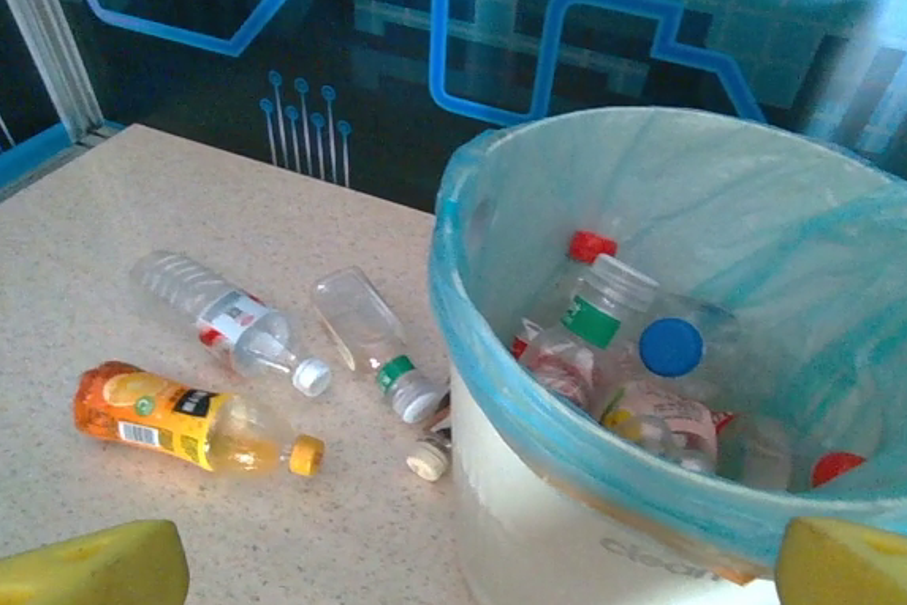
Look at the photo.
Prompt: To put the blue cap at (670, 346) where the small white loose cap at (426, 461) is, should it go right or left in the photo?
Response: Left.

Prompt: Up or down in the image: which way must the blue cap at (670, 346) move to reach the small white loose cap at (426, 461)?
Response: Down.

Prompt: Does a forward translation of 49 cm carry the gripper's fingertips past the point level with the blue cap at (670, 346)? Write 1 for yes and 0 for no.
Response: 1

